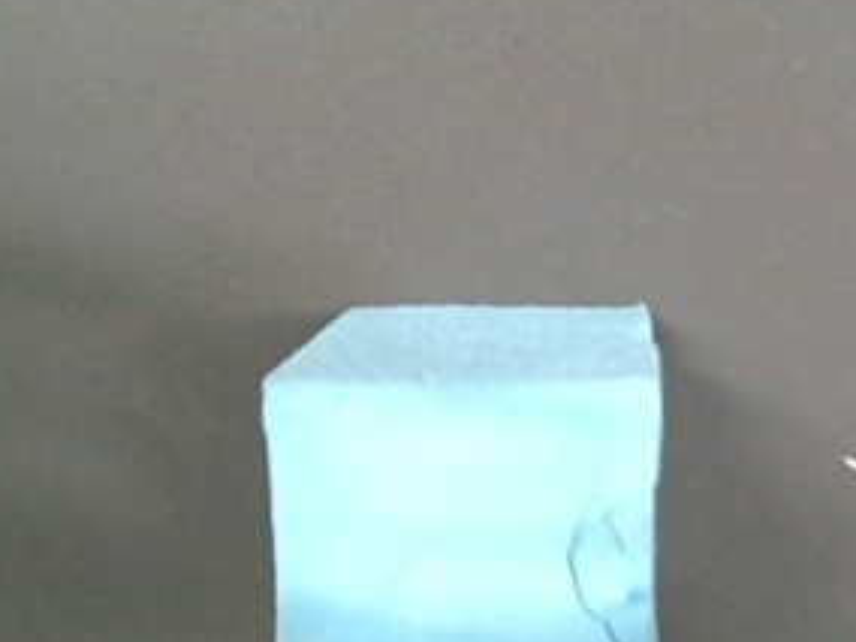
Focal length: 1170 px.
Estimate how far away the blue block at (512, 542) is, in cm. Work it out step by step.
Actual size ≈ 5.1 cm
Edge pixels: (275, 542), (652, 542)
Size in the image = 652 − 275 = 377 px
Depth = focal length × actual size ÷ size in the image = 1170 × 5.1 ÷ 377 = 15.8 cm
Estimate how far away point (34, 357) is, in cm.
21.5
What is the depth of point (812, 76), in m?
0.209
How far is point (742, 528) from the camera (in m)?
0.222
